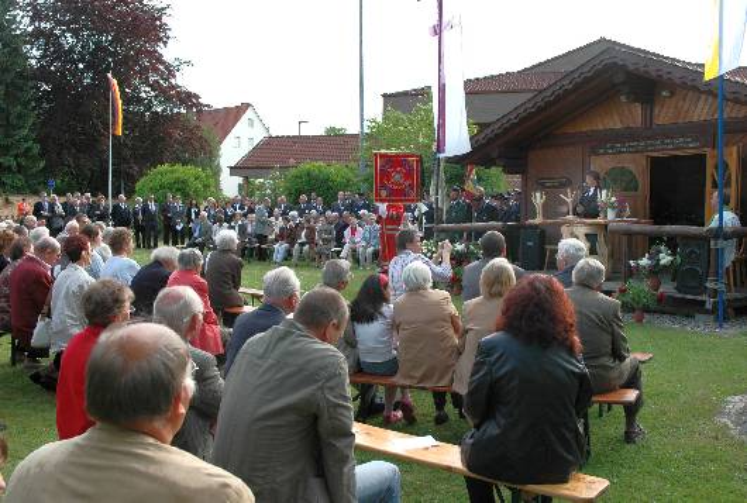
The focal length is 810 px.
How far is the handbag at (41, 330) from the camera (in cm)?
778.9
